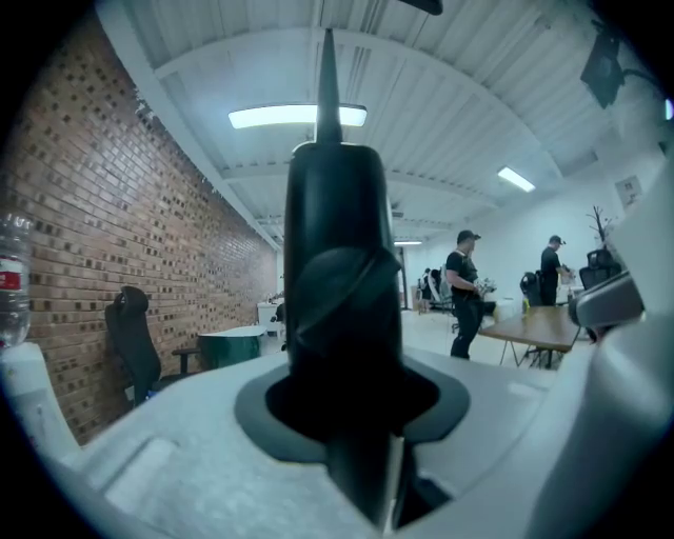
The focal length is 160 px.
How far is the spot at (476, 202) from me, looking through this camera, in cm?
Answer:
247.4 centimetres
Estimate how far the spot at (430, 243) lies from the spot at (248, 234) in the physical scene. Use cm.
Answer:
449.9 centimetres
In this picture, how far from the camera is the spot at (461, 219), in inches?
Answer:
136.6 inches
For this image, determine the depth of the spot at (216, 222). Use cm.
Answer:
159.5 centimetres
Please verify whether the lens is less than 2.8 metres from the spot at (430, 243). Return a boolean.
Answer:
false
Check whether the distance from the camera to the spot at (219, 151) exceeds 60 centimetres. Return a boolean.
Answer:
true
